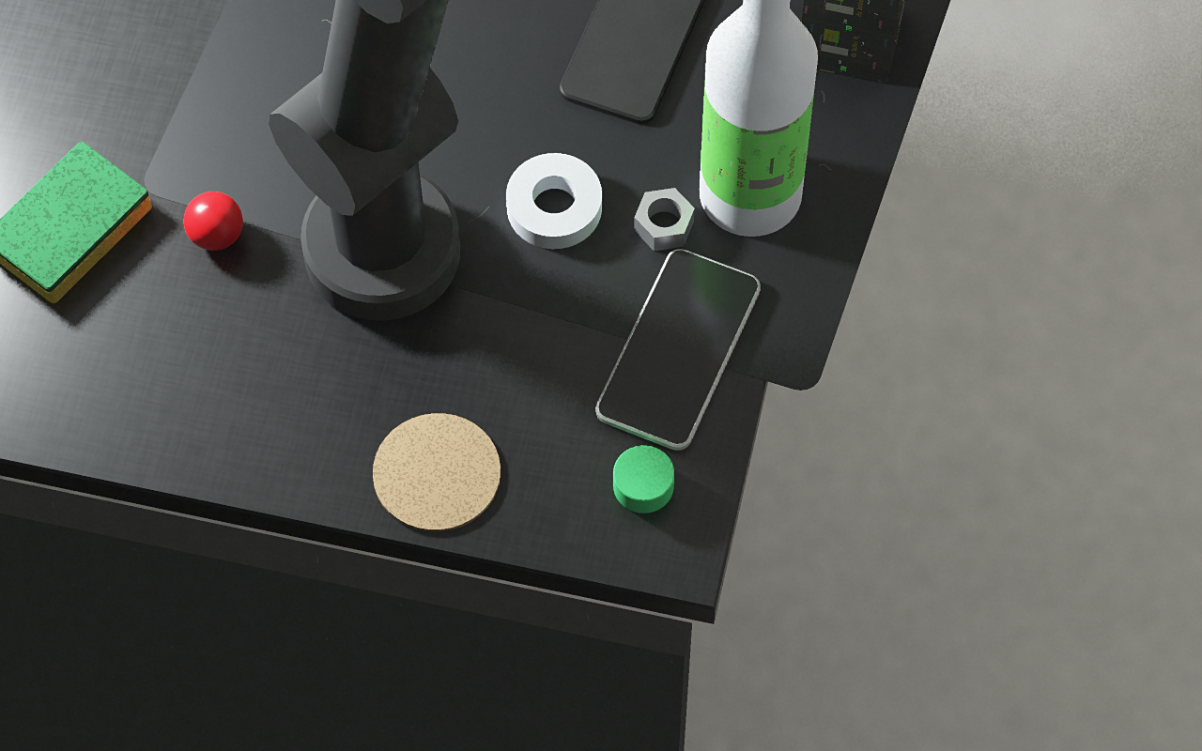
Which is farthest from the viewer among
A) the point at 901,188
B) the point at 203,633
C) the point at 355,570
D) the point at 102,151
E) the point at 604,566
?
the point at 901,188

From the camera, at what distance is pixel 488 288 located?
214.6 cm

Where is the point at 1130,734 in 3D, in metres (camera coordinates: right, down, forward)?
(0.498, 0.338, 2.779)

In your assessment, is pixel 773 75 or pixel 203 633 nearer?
pixel 203 633

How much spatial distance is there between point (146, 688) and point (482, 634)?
315 mm

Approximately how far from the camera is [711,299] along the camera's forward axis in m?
2.13

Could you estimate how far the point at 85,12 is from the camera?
225.3cm

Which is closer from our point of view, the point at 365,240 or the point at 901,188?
the point at 365,240

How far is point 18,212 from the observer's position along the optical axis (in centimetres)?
214.7

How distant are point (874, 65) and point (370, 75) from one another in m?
0.51

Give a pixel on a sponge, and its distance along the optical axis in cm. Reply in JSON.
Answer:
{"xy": [69, 222], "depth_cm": 214.4}

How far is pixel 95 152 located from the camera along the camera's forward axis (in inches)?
85.42

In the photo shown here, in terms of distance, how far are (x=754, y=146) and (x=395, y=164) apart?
25.6 cm

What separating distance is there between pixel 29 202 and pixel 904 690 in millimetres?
1047

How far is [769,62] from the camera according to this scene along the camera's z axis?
1.98 meters

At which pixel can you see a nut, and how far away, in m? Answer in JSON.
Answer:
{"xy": [664, 205], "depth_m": 2.165}

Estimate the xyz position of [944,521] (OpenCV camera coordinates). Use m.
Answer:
(0.334, 0.142, 2.877)

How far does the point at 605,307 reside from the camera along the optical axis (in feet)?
7.02

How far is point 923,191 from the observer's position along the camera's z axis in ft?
9.97
